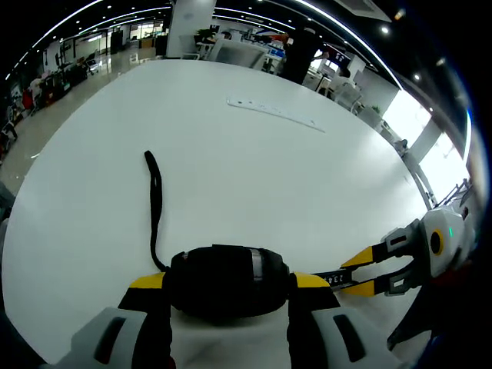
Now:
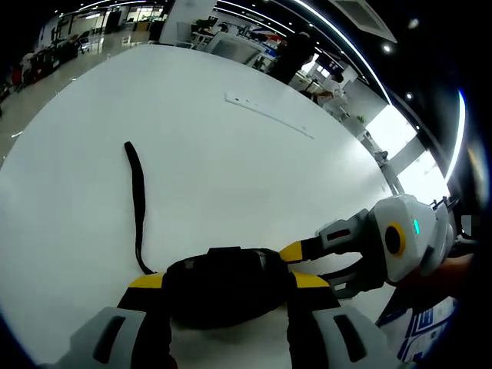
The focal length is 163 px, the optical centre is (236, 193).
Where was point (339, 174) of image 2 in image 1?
[357, 167]
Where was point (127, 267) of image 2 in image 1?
[141, 264]
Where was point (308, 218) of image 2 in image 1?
[323, 214]
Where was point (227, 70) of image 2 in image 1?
[235, 76]
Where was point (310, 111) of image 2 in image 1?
[323, 106]
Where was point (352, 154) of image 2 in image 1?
[372, 147]
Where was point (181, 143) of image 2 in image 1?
[192, 150]
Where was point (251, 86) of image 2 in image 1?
[260, 89]
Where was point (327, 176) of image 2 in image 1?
[343, 170]
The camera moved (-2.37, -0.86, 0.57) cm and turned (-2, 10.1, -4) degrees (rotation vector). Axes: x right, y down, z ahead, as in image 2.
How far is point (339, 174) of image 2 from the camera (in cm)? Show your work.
Same point in image 1: (357, 167)
Lens distortion: too large to triangulate
Depth: about 36.6 cm
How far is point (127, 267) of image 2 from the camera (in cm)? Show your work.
Same point in image 1: (141, 264)
Lens distortion: too large to triangulate
Depth: about 11.9 cm
